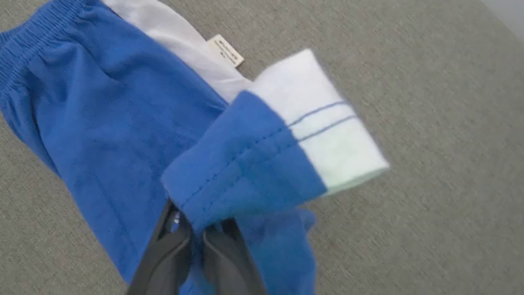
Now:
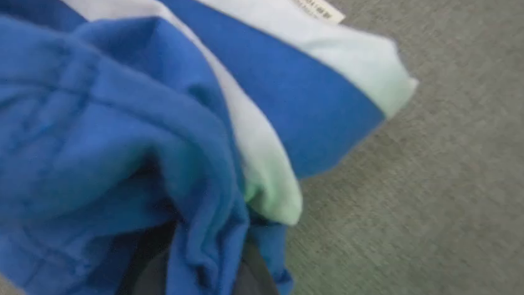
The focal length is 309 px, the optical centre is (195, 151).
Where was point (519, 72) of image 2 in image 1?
[335, 74]
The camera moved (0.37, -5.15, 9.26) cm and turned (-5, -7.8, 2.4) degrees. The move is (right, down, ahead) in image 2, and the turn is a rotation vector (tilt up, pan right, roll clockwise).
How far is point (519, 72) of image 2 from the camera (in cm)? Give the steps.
In image 1: (335, 74)
Lens distortion: too large to triangulate
Depth: about 11.8 cm
